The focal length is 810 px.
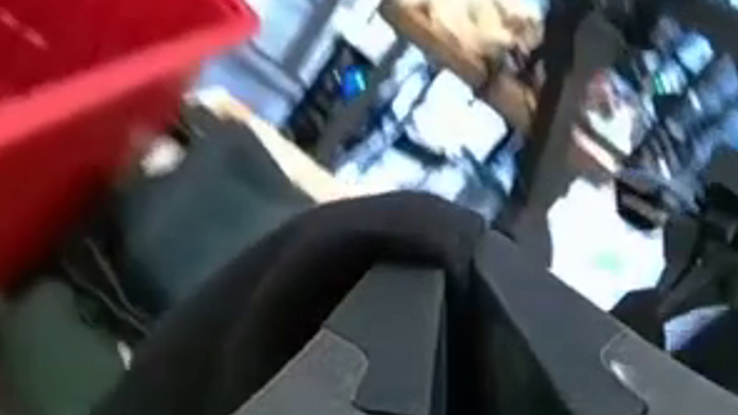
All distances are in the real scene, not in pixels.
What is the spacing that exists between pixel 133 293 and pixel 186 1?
0.827ft

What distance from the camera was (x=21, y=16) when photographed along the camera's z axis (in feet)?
2.306

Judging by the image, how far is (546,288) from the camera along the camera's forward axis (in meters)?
0.085

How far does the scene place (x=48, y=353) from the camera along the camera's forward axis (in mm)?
513

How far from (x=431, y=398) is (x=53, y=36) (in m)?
0.716

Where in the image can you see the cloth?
[318,281]

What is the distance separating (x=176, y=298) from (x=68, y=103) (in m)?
0.187

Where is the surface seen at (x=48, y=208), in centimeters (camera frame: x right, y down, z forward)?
(-20.0, 0.0, 51.0)

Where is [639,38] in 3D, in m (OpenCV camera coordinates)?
(0.271, -0.170, 0.795)

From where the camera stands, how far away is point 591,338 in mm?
74

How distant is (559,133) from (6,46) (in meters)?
0.528

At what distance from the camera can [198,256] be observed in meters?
0.577

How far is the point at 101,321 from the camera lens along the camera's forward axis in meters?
0.542

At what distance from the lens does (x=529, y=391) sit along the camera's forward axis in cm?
7.2

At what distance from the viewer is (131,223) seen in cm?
55.8
